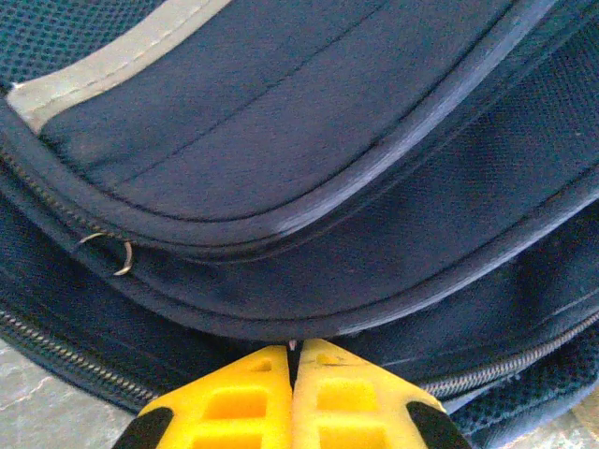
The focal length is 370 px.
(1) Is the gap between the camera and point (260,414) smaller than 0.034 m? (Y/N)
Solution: N.
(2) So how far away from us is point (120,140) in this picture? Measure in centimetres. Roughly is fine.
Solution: Around 9 cm.
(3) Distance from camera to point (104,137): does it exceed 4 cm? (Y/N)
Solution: Y.
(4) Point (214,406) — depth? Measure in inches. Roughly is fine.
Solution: Around 3 in.
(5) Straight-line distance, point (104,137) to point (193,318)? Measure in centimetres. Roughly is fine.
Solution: Around 5 cm.
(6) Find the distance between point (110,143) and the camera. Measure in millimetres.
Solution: Around 87 mm.
